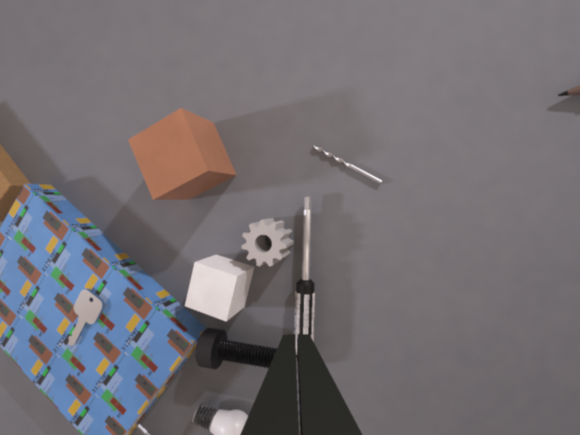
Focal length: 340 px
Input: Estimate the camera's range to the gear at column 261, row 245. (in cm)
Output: 27.0
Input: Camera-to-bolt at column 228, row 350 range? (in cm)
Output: 27.4
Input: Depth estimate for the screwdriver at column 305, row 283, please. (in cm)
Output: 26.2
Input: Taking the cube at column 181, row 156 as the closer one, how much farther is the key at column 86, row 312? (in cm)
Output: 5.4
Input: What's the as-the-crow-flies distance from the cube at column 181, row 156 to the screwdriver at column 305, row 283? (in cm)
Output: 12.9
